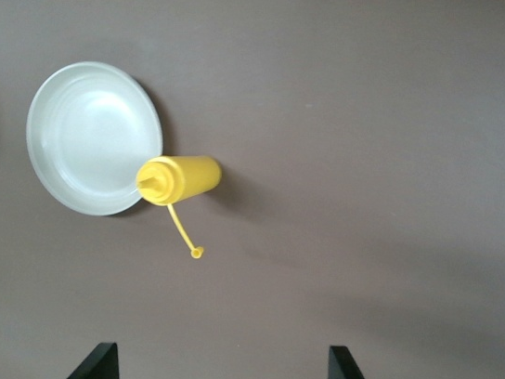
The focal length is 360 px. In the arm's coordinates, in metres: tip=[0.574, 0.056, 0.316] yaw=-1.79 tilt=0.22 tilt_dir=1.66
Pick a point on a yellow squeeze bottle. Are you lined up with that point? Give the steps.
Yellow squeeze bottle: at (168, 179)
Where the gripper would land: (289, 224)
Offset right in the picture ≈ -0.099 m
Offset up in the picture ≈ 0.068 m
Picture right, in the arm's axes = (cos(yaw), sin(yaw)) = (cos(-1.79), sin(-1.79)) = (-0.217, -0.976)
Picture up, in the arm's axes = (-sin(yaw), cos(yaw)) = (0.976, -0.217)
Move = offset right × picture right + offset up × picture up = -0.099 × (-0.217, -0.976) + 0.068 × (0.976, -0.217) = (0.088, 0.082) m
Target = tip + move = (0.574, 0.056) + (0.088, 0.082) = (0.662, 0.138) m
Distance to move = √(0.088² + 0.082²) = 0.120 m
Lined up (within 0.02 m)? 0.120 ≥ 0.02, so no
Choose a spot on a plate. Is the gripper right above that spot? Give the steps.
Plate: at (94, 128)
Where the gripper would land: (289, 224)
Offset right in the picture ≈ -0.266 m
Offset up in the picture ≈ 0.129 m
Picture right, in the arm's axes = (cos(yaw), sin(yaw)) = (cos(-1.79), sin(-1.79)) = (-0.217, -0.976)
Picture up, in the arm's axes = (-sin(yaw), cos(yaw)) = (0.976, -0.217)
Move = offset right × picture right + offset up × picture up = -0.266 × (-0.217, -0.976) + 0.129 × (0.976, -0.217) = (0.184, 0.232) m
Target = tip + move = (0.574, 0.056) + (0.184, 0.232) = (0.758, 0.288) m
Distance to move = √(0.184² + 0.232²) = 0.296 m
Lined up (within 0.02 m)? 0.296 ≥ 0.02, so no
